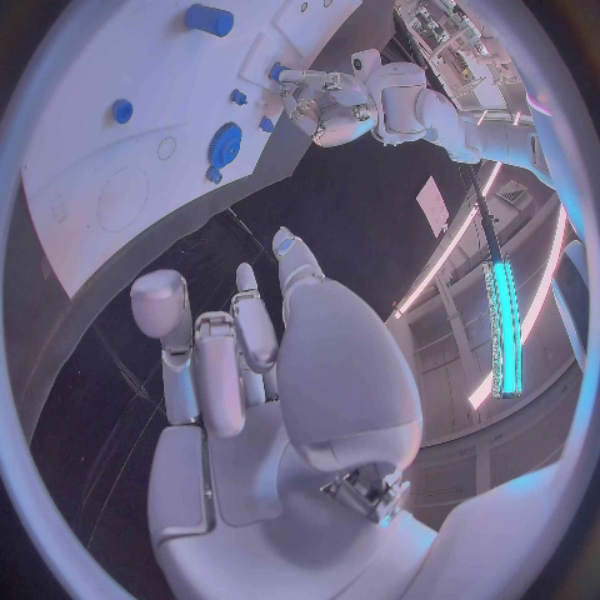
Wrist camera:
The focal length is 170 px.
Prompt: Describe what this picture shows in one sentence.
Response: A fisheye view shows a white robotic hand in the foreground, with another robotic hand reaching toward blue parts, including a gear, on a white tabletop.

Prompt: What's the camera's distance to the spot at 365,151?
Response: The distance from the camera to the spot at 365,151 is 0.741 m.

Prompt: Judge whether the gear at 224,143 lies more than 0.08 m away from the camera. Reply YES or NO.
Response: YES

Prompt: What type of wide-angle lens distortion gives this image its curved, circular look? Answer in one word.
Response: Fisheye

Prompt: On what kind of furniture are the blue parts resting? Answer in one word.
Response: Table

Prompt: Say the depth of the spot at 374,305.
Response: The spot at 374,305 appears at a camera distance of 1.064 m.

